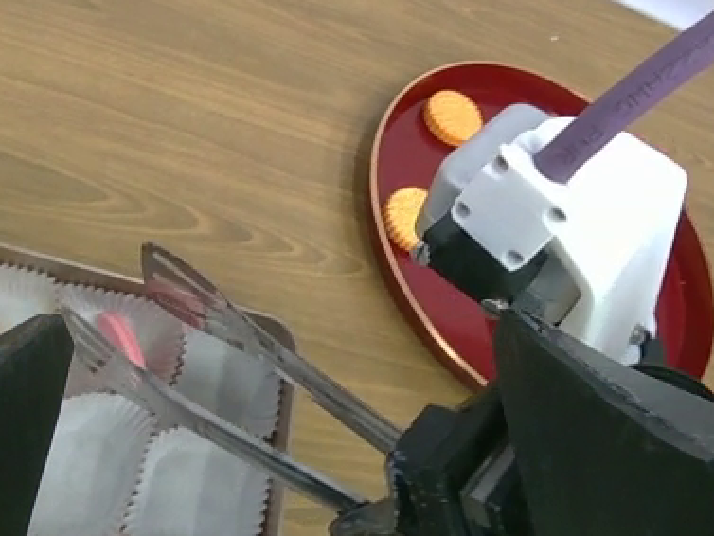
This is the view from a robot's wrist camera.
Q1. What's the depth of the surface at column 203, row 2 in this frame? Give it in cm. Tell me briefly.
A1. Depth: 52.9 cm.

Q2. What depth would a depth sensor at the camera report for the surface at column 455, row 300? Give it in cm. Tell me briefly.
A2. Its depth is about 50.7 cm.

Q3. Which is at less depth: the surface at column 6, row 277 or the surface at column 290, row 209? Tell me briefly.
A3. The surface at column 6, row 277, I think.

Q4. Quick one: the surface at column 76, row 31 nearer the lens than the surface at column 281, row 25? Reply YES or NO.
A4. YES

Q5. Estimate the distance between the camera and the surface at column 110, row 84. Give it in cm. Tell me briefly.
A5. Estimated at 46.3 cm.

